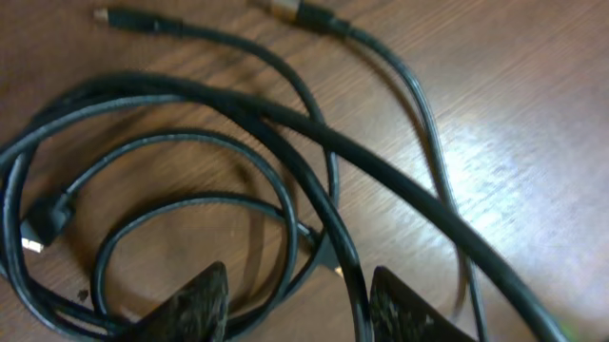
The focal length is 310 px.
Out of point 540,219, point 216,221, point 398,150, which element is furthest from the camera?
point 540,219

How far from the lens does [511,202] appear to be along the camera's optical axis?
0.675ft

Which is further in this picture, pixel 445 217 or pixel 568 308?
pixel 568 308

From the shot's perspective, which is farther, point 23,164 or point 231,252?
point 231,252

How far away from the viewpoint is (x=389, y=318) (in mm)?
77

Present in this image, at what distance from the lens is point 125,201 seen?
149mm

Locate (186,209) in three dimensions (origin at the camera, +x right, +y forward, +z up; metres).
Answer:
(-0.060, 0.157, -0.019)

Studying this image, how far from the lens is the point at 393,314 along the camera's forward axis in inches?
2.93

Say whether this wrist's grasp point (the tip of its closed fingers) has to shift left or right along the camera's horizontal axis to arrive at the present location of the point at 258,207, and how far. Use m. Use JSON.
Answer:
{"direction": "left", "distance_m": 0.023}

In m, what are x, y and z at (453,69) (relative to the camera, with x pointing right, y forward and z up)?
(0.089, 0.185, 0.061)

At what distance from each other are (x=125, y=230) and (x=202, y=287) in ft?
0.314

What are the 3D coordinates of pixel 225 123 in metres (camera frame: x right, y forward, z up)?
(-0.041, 0.157, 0.024)

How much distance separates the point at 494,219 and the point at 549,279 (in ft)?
0.239

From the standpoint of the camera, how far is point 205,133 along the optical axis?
0.151m

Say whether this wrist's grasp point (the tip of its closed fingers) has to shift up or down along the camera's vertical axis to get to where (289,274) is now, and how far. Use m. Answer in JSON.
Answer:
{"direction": "down", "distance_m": 0.022}

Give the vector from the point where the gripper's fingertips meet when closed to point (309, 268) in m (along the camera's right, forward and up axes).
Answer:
(0.003, 0.074, -0.020)

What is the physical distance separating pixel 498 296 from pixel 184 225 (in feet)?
0.693

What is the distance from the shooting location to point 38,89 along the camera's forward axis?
0.136 meters

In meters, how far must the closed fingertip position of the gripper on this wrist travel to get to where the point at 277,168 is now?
0.079

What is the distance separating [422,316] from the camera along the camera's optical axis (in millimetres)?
64

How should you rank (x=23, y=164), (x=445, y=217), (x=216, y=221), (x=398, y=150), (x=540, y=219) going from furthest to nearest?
(x=540, y=219) → (x=398, y=150) → (x=216, y=221) → (x=23, y=164) → (x=445, y=217)

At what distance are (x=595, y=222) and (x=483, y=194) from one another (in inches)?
4.18

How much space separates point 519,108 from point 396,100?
0.293 feet

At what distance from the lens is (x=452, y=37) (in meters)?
0.182

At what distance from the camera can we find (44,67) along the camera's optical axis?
0.445ft

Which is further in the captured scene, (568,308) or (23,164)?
(568,308)

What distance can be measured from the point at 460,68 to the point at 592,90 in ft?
0.361
